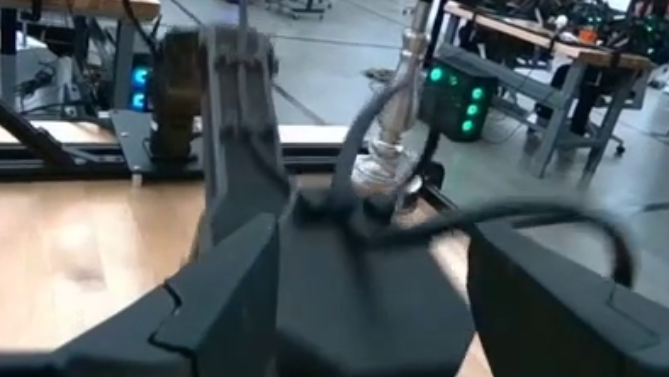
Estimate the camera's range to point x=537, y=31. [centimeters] 349.3 cm, roughly.
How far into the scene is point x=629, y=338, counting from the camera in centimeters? Somewhere near 6.3 cm.
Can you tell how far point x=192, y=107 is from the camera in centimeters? I'd say 71.5 cm.
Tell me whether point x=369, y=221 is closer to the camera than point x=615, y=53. Yes
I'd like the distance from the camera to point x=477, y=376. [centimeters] About 53.4 cm.
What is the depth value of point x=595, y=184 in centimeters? Its depth is about 366.3 cm.
